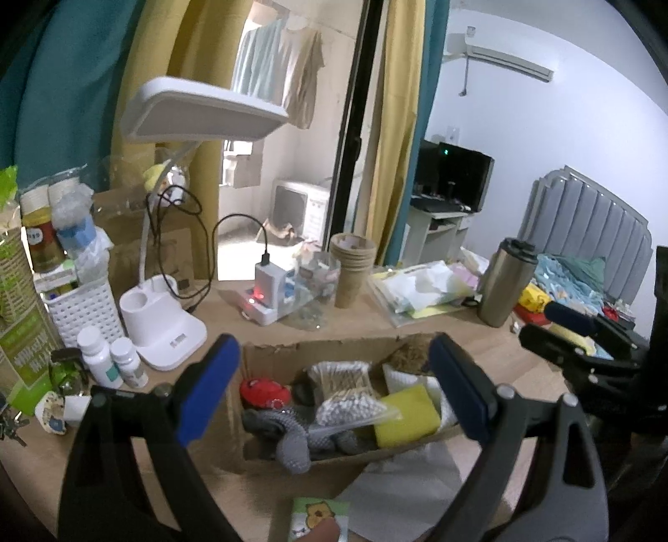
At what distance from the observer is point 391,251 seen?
1.27 m

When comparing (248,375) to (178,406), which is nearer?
(178,406)

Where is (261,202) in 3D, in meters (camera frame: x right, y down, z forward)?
(-0.715, -0.677, 2.467)

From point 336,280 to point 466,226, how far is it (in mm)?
1737

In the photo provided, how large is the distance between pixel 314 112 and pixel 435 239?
1.14 meters

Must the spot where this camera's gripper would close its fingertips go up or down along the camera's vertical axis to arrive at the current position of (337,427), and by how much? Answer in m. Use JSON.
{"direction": "down", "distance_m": 0.111}

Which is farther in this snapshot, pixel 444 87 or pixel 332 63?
pixel 444 87

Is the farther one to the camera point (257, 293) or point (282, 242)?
point (282, 242)

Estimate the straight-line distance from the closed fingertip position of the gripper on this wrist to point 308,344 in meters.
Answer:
0.14

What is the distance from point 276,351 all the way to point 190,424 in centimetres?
19.0

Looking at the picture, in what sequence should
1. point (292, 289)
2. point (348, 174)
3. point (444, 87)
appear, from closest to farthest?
point (292, 289), point (348, 174), point (444, 87)

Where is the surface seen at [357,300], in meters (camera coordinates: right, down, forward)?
(0.045, 0.057, 0.463)

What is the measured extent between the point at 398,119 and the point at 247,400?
1.02 m

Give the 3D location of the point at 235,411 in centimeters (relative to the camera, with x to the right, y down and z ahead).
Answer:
(-8.3, 12.2, 18.5)

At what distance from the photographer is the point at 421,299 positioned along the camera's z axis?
0.44 m

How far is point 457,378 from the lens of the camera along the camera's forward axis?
82mm

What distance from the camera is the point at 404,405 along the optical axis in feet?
0.74

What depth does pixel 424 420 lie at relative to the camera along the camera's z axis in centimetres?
20.2

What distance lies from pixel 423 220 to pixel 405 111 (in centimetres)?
59.4

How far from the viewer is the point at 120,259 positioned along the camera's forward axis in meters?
0.27

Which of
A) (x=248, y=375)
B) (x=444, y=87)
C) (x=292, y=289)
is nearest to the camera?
(x=248, y=375)

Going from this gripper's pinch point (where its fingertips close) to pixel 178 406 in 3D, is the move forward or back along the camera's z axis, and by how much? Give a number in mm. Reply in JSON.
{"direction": "back", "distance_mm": 67}

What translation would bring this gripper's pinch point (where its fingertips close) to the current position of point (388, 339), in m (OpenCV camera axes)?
(0.065, 0.046, 0.154)

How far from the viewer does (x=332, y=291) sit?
1.155 feet

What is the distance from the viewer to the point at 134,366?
0.669 ft

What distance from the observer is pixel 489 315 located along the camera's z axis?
0.43 meters

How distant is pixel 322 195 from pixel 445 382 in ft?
7.17
